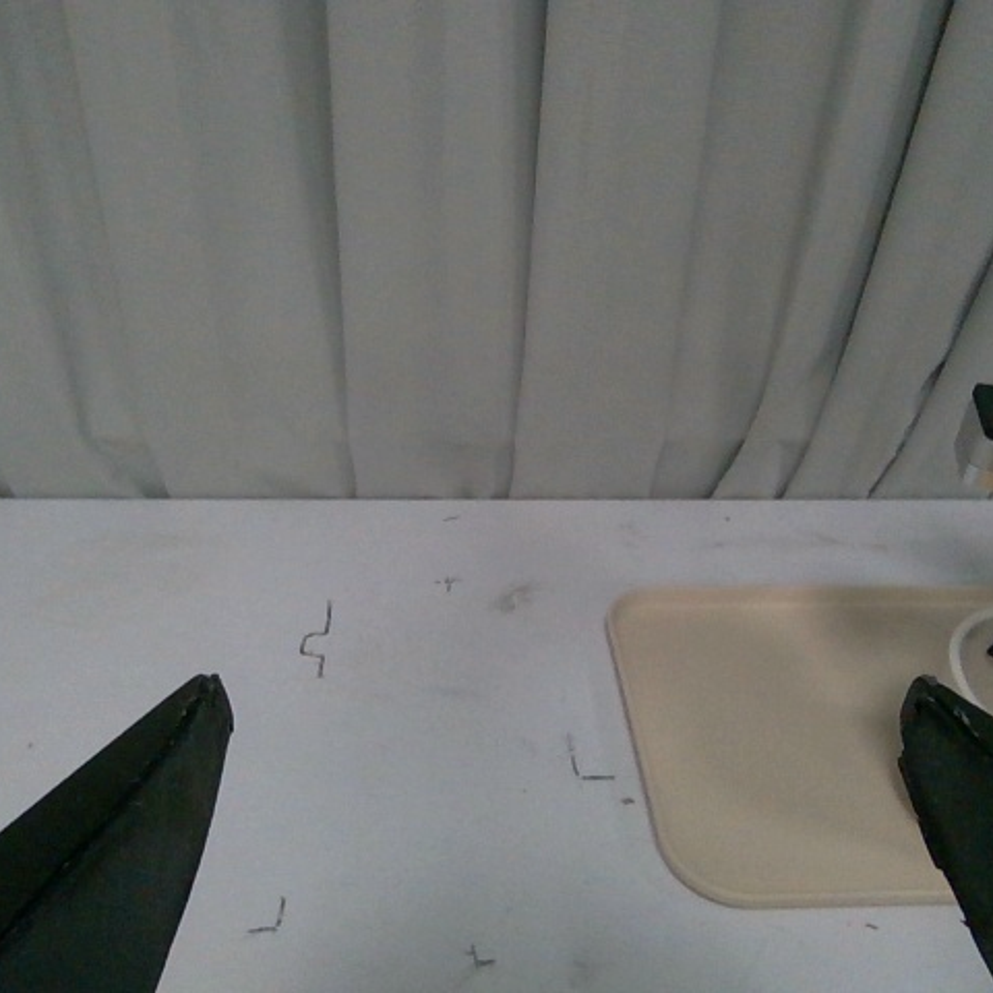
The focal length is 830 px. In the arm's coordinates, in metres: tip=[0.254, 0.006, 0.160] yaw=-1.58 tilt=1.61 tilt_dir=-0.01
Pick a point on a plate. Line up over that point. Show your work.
Plate: pixel (785, 725)
Spot straight below the gripper: below the picture
Offset right in the picture ≈ 0.167 m
Offset up in the picture ≈ 0.256 m
Picture right, in the arm's axes = (cos(yaw), sin(yaw)) = (cos(-1.58), sin(-1.58)) = (-0.009, -1.000)
Picture up, in the arm's axes = (-sin(yaw), cos(yaw)) = (1.000, -0.009)
Move = offset right × picture right + offset up × picture up = 0.167 × (-0.009, -1.000) + 0.256 × (1.000, -0.009) = (0.254, -0.169) m
Target = tip + move = (0.254, 0.006) + (0.254, -0.169) = (0.508, -0.163) m
Distance to move = √(0.254² + (-0.169)²) = 0.305 m
Lined up before the move (within 0.02 m)? 0.305 ≥ 0.02, so no
